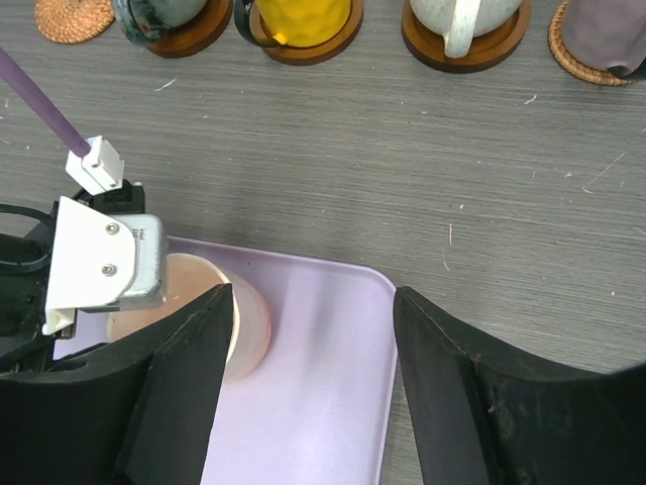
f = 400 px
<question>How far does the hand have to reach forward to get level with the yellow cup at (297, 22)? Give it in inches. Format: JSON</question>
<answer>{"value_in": 11.0}</answer>
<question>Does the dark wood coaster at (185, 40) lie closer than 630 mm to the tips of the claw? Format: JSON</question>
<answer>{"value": true}</answer>
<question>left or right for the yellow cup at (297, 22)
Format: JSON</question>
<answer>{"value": "left"}</answer>
